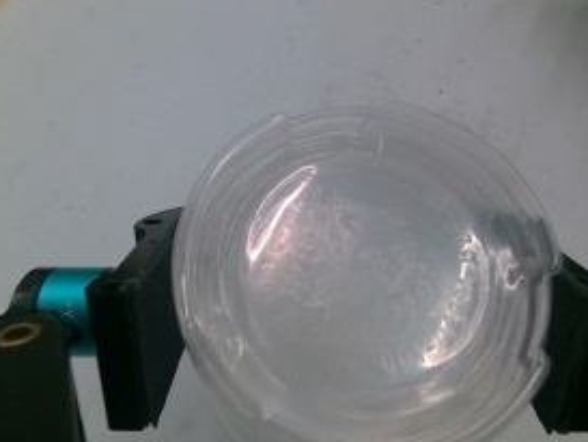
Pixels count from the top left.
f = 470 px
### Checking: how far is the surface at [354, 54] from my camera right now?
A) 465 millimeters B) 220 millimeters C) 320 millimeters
C) 320 millimeters

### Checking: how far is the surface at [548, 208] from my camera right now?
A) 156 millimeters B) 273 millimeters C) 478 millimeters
B) 273 millimeters

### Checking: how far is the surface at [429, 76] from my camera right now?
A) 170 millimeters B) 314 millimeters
B) 314 millimeters

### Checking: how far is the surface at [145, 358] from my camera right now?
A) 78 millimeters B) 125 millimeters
A) 78 millimeters

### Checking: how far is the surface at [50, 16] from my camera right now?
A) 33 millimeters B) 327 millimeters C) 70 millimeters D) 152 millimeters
B) 327 millimeters

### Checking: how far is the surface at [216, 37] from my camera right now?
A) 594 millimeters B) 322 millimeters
B) 322 millimeters

